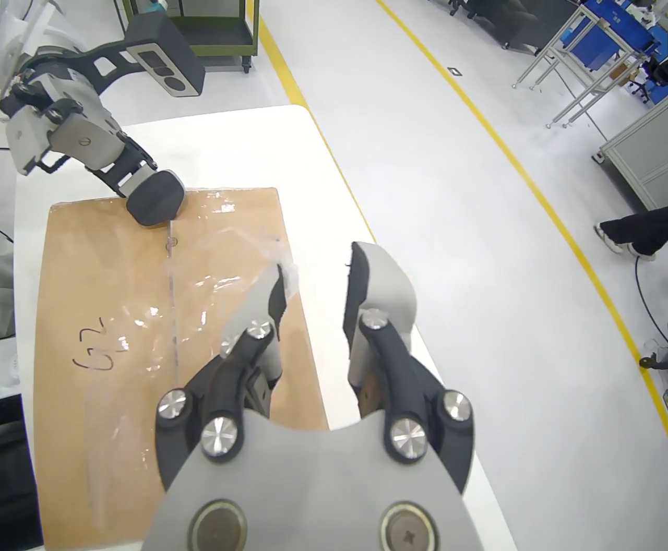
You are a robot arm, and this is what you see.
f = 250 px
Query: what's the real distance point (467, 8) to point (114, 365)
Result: Looks like 169.1 inches.
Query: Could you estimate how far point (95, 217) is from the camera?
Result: Close to 9.4 inches.
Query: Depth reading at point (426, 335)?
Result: Point (426, 335) sits about 42.7 inches away.
